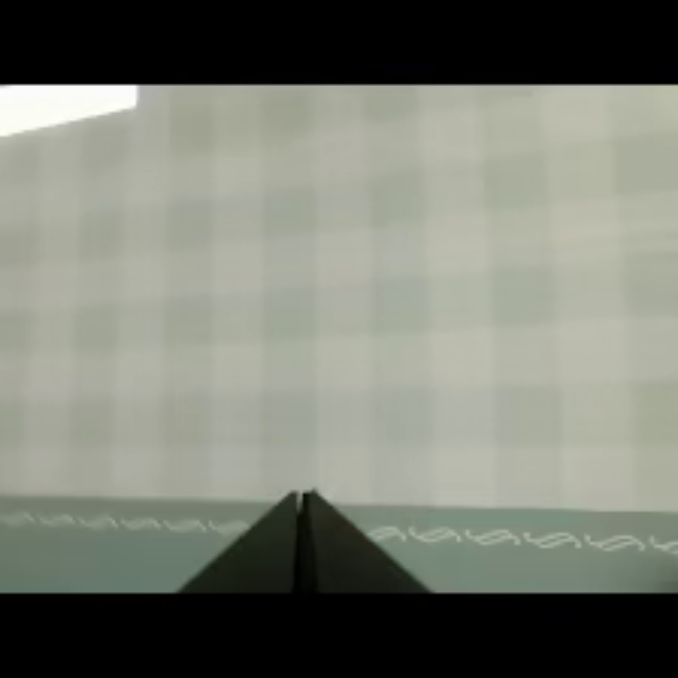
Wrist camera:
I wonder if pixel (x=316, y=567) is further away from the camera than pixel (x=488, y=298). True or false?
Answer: False.
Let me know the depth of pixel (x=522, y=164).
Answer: 46.0 cm.
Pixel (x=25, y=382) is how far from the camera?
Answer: 56.8 cm.
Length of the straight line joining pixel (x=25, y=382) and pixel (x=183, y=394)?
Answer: 14.5 cm.
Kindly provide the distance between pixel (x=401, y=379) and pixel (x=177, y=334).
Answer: 17.6 cm.
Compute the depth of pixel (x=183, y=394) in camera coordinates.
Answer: 52.0 cm.
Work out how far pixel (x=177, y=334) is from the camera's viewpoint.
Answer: 52.8 cm.
